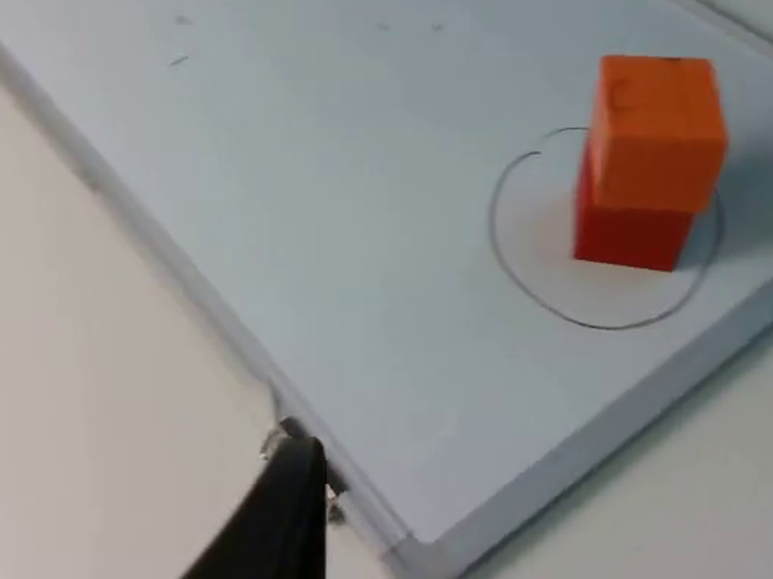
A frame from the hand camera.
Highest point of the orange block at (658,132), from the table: 4.3in
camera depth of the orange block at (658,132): 15.6in
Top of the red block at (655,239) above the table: 2.0in
